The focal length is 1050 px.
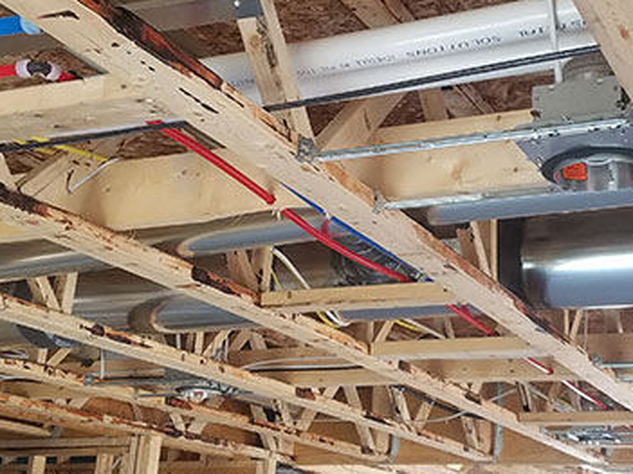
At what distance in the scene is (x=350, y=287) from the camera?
2967 millimetres

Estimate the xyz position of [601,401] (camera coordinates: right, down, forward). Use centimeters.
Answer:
(131, 75, 481)

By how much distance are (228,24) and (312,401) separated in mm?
2260

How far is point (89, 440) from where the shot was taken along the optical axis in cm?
604

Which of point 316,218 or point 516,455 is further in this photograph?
point 516,455

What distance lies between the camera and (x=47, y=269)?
2993 mm

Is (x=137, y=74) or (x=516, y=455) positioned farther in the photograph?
(x=516, y=455)

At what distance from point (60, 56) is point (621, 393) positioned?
219 cm

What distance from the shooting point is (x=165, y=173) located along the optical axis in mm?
2411

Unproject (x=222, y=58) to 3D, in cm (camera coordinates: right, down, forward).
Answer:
(-18, -35, 207)

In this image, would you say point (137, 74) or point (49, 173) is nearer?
point (137, 74)

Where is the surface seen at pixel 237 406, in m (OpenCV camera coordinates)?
(-0.43, 0.95, 6.14)

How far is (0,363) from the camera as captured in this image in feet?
13.1

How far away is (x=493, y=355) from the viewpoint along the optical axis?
3.24 m

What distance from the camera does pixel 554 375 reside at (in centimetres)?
366

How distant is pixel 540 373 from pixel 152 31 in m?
2.59

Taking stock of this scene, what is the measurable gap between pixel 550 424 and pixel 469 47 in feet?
11.0

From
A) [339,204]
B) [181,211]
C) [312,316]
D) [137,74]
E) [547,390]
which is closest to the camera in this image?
[137,74]

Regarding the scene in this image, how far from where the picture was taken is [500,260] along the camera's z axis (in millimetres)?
2734

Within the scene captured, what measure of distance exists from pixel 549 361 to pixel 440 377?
53cm

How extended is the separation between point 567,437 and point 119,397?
84.6 inches

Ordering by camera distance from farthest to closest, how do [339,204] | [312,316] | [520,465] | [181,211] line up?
[520,465]
[312,316]
[181,211]
[339,204]

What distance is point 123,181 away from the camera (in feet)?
8.05
